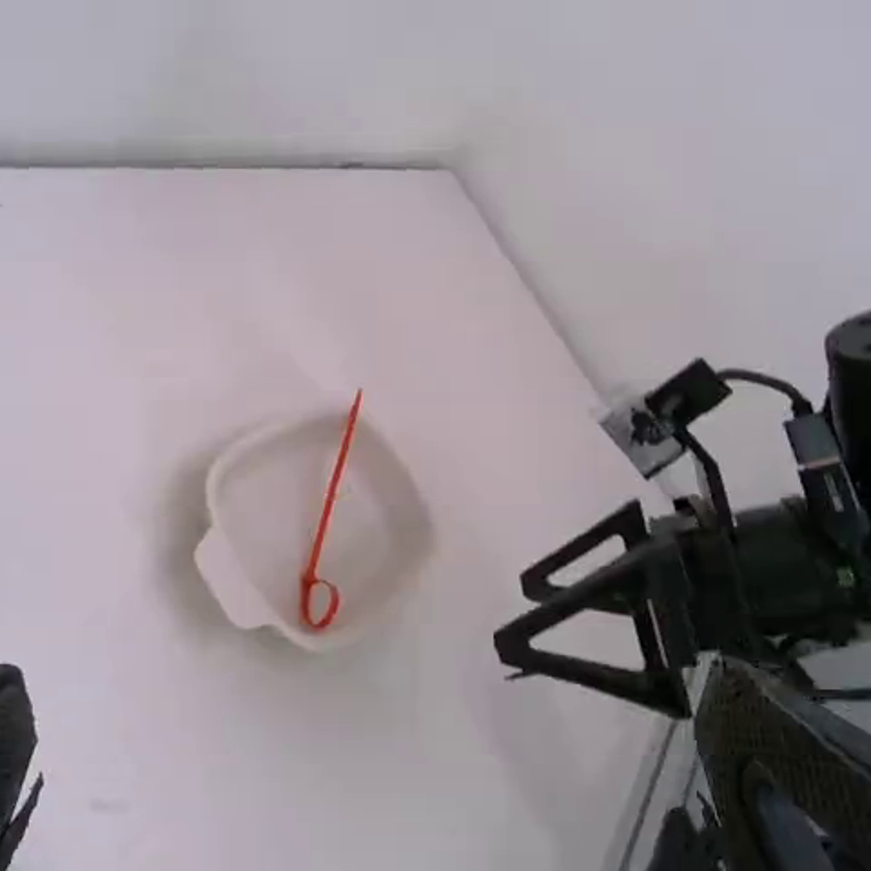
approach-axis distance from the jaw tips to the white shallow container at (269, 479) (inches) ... 14.7
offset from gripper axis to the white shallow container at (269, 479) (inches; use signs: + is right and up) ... (-2.7, -6.9)
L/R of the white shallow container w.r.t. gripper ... left
